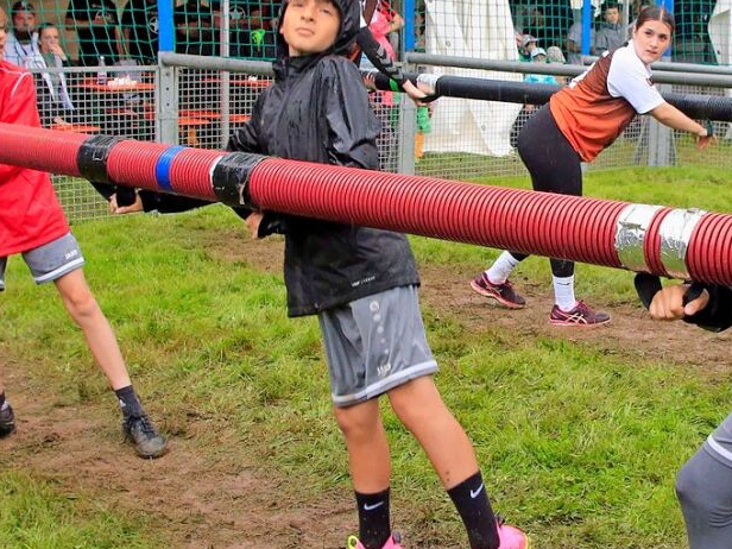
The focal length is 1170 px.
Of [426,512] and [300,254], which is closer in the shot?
[300,254]

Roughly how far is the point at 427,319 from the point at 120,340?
1661mm

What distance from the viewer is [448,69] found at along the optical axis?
430 inches

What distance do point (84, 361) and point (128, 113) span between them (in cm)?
361

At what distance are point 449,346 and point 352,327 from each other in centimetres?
268

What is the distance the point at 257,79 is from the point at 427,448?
6599 millimetres

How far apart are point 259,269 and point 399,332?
452 centimetres

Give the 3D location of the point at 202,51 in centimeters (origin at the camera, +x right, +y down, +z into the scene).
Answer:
(-147, -201, 1066)

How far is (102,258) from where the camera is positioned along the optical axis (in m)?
7.98

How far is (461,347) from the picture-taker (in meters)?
5.99

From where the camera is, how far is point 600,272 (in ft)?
25.6

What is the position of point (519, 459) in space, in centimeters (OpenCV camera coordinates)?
(60, 71, 451)

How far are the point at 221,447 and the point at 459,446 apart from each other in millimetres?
1736

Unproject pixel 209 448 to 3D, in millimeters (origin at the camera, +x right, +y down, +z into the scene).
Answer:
(-638, 713, 4862)

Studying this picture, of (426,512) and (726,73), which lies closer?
(426,512)

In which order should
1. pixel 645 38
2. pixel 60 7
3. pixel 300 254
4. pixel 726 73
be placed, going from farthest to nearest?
1. pixel 60 7
2. pixel 726 73
3. pixel 645 38
4. pixel 300 254

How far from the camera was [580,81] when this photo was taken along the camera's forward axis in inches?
250

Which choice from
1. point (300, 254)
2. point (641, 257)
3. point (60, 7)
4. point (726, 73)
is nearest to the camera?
point (641, 257)

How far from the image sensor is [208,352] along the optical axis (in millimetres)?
5948

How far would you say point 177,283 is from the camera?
7.32 m

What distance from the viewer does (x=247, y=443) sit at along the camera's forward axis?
16.0 feet

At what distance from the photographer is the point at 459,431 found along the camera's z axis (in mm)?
3394
